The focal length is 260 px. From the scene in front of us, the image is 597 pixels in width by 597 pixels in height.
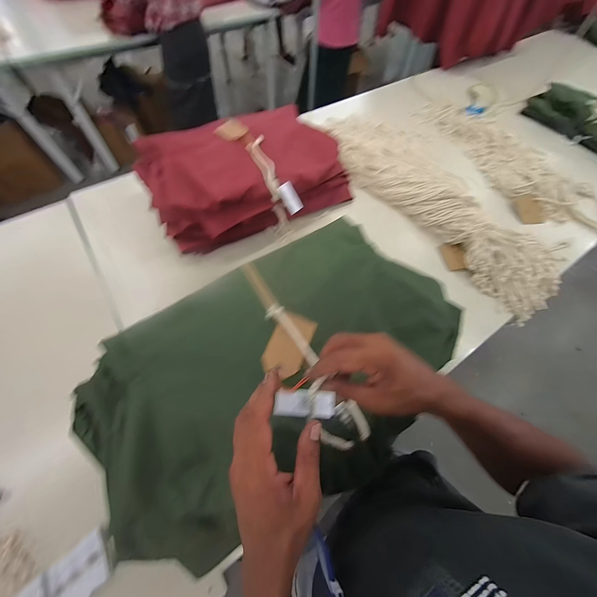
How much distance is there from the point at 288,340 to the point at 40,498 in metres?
0.624

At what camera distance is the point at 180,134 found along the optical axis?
0.717 m

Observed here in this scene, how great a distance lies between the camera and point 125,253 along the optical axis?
811mm

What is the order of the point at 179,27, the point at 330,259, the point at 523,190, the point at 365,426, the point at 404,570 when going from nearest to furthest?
the point at 404,570 < the point at 365,426 < the point at 330,259 < the point at 523,190 < the point at 179,27

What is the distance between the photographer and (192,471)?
0.342m

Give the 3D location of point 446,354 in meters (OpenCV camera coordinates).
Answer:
(0.257, 0.097, 0.447)

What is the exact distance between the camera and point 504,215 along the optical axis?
943 millimetres

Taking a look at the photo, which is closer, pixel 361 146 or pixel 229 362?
pixel 229 362

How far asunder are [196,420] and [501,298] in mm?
866

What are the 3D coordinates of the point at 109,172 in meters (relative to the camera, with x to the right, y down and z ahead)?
(-1.450, -0.963, 1.984)

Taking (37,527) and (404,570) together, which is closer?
(404,570)

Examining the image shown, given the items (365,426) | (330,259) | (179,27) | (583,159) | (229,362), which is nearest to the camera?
(365,426)

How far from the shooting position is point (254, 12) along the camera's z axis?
1867 millimetres

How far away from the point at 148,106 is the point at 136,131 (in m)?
0.291

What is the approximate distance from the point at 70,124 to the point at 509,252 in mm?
2522

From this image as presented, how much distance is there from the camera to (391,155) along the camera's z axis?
1.040 m

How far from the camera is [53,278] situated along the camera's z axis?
1186 millimetres

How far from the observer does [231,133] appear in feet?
2.389

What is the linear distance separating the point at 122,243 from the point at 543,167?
157.1 cm

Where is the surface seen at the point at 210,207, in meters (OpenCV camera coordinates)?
(-0.234, -0.242, 0.685)

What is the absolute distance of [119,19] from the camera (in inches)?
56.58

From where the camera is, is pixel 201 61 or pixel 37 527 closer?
pixel 37 527

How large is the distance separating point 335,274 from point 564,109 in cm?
167.9
